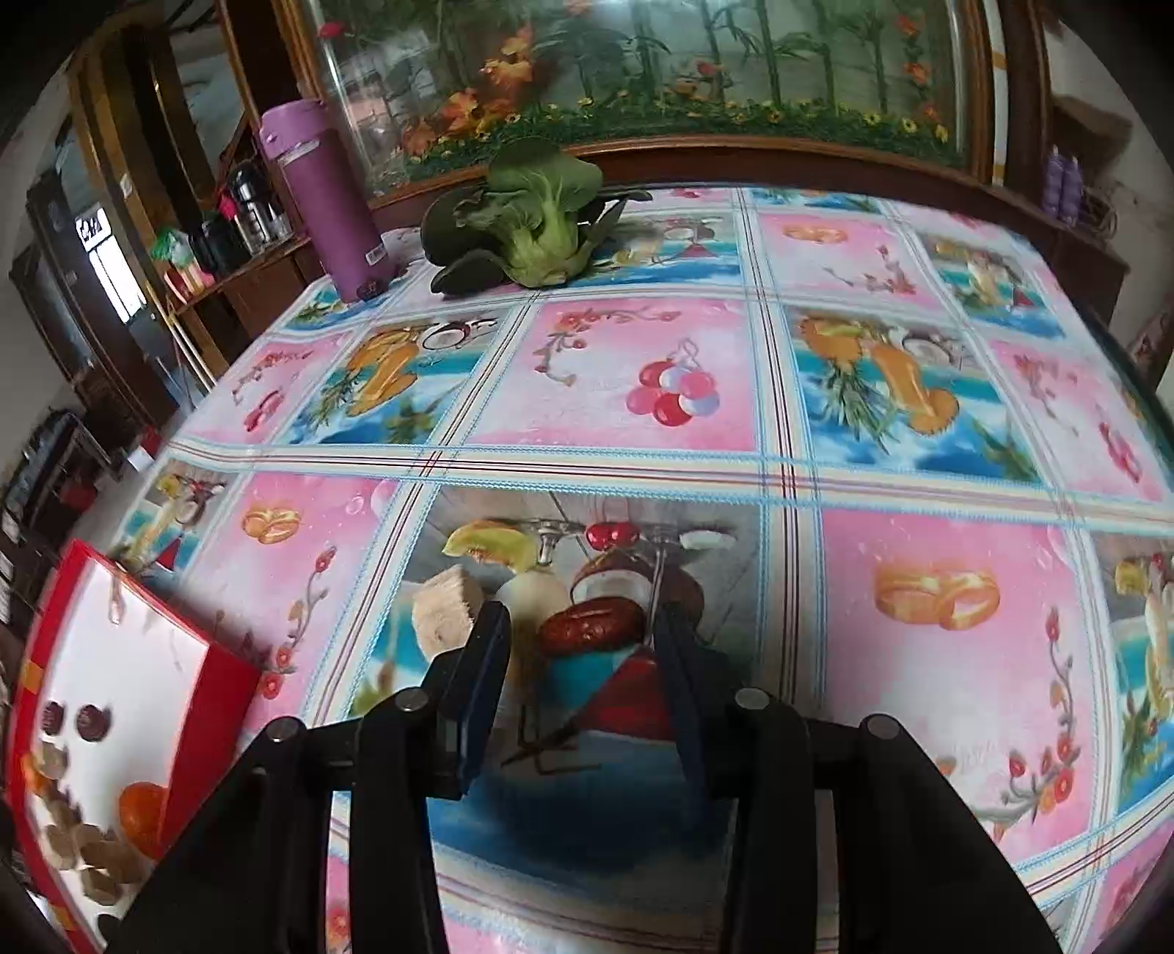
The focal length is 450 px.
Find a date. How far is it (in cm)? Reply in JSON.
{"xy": [591, 626], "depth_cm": 12.5}
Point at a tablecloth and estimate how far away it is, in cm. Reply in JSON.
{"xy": [918, 412], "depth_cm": 16.0}
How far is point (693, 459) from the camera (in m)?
0.166
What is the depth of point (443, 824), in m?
0.100
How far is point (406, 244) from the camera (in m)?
0.456
